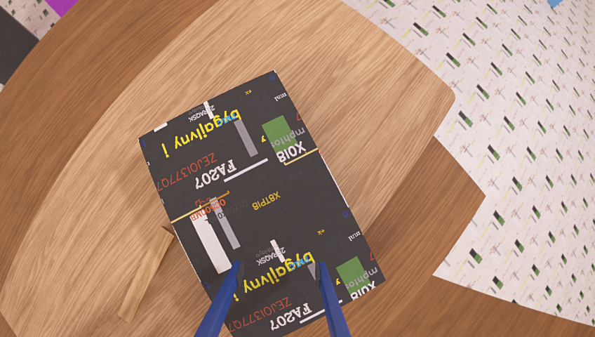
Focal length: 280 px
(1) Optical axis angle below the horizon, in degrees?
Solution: 80 deg
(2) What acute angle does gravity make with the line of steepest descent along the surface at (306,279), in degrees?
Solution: 90 deg
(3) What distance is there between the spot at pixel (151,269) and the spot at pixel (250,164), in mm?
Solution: 141mm
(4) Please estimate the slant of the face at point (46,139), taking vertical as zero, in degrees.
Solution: 90 deg
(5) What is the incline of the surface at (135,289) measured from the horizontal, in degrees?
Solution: 0 deg
